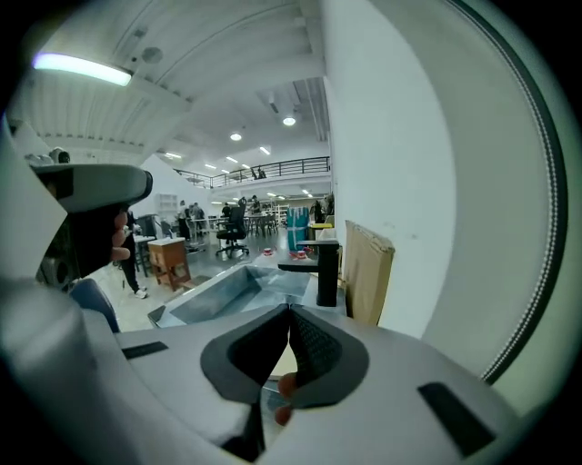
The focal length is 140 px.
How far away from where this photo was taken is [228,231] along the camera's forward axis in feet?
8.538

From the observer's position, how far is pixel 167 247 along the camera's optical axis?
5.205 feet

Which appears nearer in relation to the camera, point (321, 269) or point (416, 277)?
point (416, 277)

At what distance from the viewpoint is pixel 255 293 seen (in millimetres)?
638

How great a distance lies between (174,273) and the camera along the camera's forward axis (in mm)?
1741

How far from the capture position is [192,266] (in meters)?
2.272

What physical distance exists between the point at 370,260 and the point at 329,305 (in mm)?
195

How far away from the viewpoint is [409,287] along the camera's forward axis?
11.0 cm

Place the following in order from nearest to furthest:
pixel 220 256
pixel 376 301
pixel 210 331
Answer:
pixel 210 331, pixel 376 301, pixel 220 256

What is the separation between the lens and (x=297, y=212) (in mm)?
2729

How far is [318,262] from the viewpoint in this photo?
13.20 inches

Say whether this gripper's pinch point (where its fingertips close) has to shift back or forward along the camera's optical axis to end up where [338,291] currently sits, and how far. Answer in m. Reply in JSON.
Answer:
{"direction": "forward", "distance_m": 0.302}

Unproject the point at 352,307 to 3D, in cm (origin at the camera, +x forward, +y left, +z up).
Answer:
(34.0, -17.1, -20.7)

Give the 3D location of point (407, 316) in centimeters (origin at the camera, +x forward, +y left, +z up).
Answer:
(10.2, -11.9, -8.5)

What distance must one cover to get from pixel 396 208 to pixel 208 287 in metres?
0.588

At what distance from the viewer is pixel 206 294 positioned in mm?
436

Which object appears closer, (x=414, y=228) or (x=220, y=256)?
(x=414, y=228)

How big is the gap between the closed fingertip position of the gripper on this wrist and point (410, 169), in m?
0.178

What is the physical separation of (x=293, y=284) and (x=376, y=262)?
0.491m

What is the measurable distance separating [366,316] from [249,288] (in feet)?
1.985

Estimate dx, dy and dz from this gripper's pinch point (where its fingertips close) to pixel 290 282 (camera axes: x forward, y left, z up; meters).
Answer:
(0.520, -0.002, -0.179)

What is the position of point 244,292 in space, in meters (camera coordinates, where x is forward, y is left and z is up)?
(0.634, 0.236, -0.295)

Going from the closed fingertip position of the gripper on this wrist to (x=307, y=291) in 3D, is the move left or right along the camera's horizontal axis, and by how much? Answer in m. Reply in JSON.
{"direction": "right", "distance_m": 0.061}

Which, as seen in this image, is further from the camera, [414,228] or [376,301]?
[376,301]

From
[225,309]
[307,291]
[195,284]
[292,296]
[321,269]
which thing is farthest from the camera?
[195,284]

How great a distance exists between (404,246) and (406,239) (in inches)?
0.42

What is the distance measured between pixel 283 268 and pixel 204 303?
1.127ft
